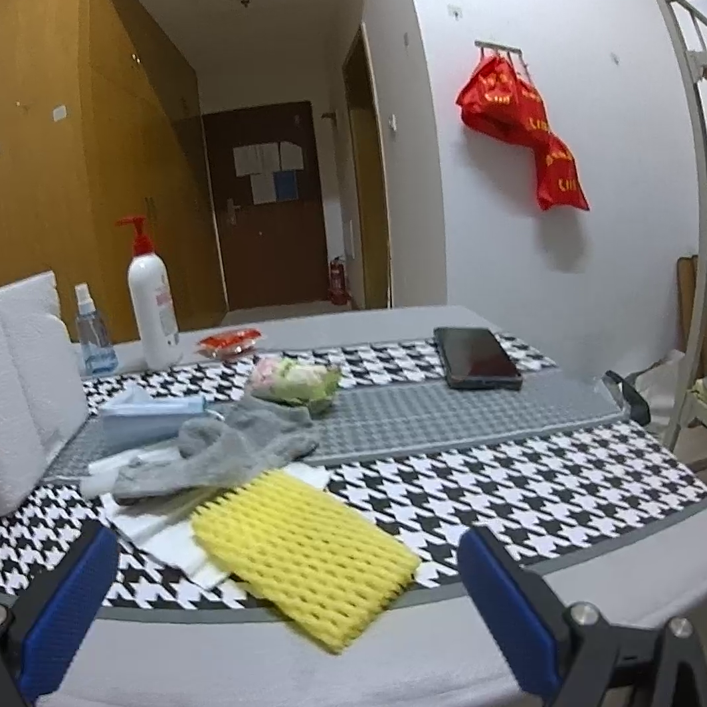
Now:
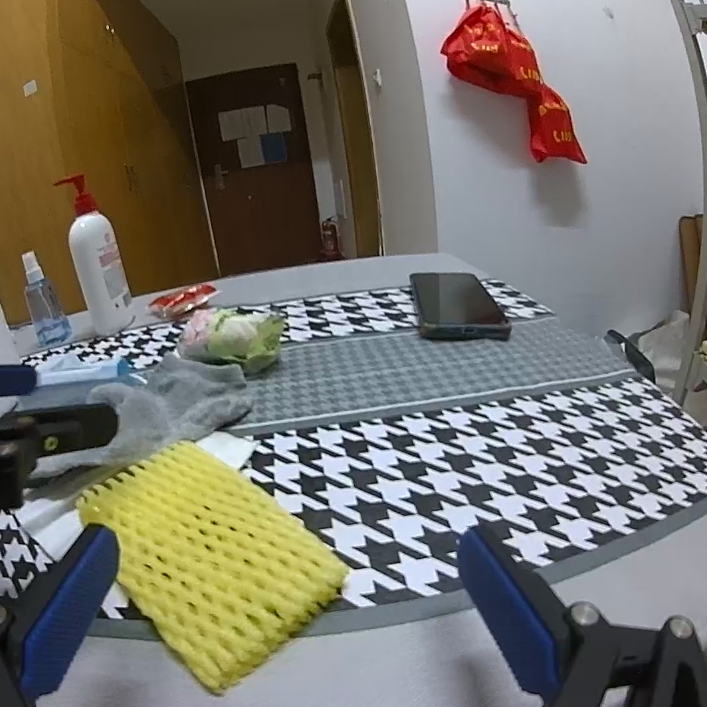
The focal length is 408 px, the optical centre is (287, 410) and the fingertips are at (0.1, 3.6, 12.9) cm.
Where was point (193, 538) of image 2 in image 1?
[301, 541]
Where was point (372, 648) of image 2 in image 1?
[440, 614]
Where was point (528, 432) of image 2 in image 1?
[538, 465]
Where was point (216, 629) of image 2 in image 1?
[333, 603]
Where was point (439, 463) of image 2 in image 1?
[473, 488]
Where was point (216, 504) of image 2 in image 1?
[314, 516]
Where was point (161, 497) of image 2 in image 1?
[265, 511]
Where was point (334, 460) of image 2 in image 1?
[394, 486]
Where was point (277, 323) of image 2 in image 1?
[336, 373]
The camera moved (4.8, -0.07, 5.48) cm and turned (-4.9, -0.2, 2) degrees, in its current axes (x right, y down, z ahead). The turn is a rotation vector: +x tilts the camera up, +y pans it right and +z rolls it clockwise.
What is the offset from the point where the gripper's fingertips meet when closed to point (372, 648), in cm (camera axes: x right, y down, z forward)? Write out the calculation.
In image 1: (440, 614)
Lens distortion: large, but it has little effect on this depth
Corrected for the turn = (440, 614) rotated by (4.9, 0.2, -2) degrees = (442, 567)
Parallax in y = 567 - 648 = -81 px
Pixels from centre = 567 - 410 = 157 px
Depth = (focal length · move down - pixels from centre · move ahead) / parallax = (408 · (-0.07) - 157 · 5.48) / (-81) = (-28.56 - 860.36) / (-81) = -888.92 / (-81) = 11.0 cm
Right of the camera ≈ 2.7 cm
Down from the camera ≈ 7.5 cm
Offset = (right, down, depth) - fingertips = (2.7, 7.5, 11.0) - (0.1, 3.6, 12.9) = (2.6, 3.9, -1.9) cm
Would the fingertips close on that exact spot? no
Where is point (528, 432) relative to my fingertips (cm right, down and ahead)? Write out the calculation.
In image 1: (538, 465)
Lens distortion: too large to triangulate
Depth ≈ 19.5 cm
Right of the camera ≈ 13.2 cm
Down from the camera ≈ 1.2 cm
Offset = (right, down, depth) - fingertips = (13.2, 1.2, 19.5) - (0.1, 3.6, 12.9) = (13.1, -2.4, 6.6) cm
Would the fingertips close on that exact spot? no
